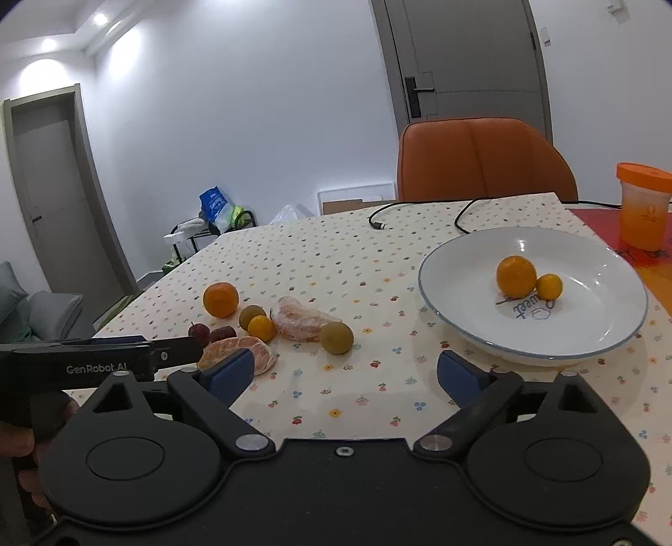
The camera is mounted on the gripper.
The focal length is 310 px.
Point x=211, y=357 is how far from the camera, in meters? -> 0.247
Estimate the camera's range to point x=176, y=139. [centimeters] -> 185.1
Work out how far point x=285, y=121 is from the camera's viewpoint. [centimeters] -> 167.1
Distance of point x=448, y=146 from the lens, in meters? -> 0.645
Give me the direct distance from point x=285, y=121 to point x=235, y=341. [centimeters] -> 174.3
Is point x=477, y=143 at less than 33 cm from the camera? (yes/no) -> No
